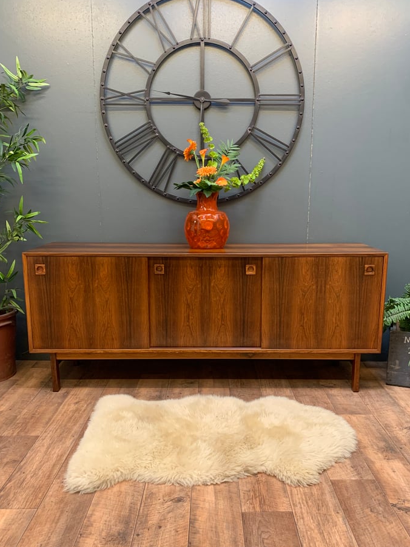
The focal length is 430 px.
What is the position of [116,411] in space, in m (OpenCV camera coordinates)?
(-0.39, 0.61, 1.91)

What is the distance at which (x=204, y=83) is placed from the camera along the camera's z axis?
2374 mm

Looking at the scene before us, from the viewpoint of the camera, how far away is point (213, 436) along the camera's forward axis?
1704 millimetres

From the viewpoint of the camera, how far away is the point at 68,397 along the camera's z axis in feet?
7.06

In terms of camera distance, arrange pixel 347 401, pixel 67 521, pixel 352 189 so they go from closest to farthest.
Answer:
pixel 67 521, pixel 347 401, pixel 352 189

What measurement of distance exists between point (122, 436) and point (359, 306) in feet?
4.08

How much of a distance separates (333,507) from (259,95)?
200 centimetres

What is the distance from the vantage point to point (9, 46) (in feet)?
7.77

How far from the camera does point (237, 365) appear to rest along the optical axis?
8.35ft

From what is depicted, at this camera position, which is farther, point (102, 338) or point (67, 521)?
point (102, 338)

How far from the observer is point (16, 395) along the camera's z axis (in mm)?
2166

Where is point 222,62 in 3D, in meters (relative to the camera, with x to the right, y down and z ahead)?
(0.09, -1.15, 2.36)

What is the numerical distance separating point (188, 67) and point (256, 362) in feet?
5.61

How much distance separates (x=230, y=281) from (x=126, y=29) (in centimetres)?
146

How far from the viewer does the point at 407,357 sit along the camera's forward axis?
7.28 ft

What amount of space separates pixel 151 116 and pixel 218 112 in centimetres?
37

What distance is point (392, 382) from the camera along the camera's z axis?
226 cm

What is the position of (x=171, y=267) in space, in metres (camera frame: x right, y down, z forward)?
(-0.16, -0.03, 2.08)

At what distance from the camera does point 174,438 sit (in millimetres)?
1681

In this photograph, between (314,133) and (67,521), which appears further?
(314,133)

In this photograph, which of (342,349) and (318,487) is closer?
(318,487)

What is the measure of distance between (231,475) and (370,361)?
1429mm

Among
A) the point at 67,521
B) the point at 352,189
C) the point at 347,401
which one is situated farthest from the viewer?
the point at 352,189
